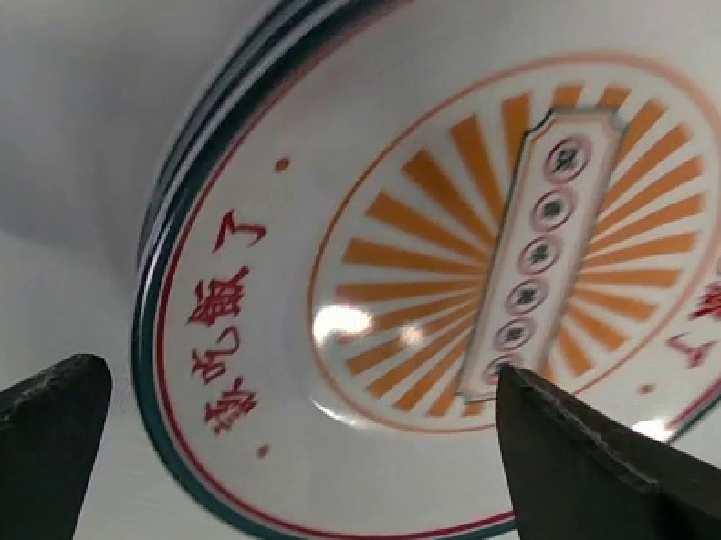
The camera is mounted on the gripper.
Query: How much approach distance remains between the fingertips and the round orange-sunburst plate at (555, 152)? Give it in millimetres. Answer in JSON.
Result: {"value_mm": 41}
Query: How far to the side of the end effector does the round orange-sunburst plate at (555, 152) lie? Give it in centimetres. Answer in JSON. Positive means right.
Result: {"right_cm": 5.5}
